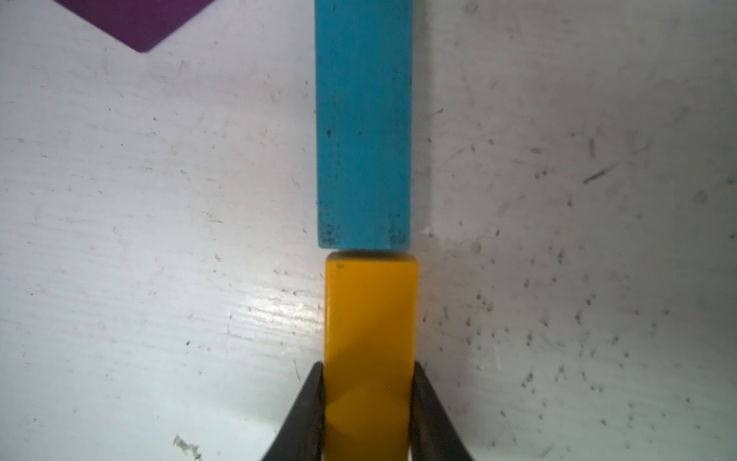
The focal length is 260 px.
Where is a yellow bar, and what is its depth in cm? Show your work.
Location: (369, 281)
Opposite edges: (324, 356), (413, 358)
Size in pixels = sqrt((413 - 324)**2 + (358 - 356)**2) = 89 px
Real size ~ 2.8 cm
Depth = focal length * real size / size in pixels = 260 * 2.8 / 89 = 8.2 cm
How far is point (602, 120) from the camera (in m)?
0.085
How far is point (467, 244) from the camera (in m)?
0.092
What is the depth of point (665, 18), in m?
0.081
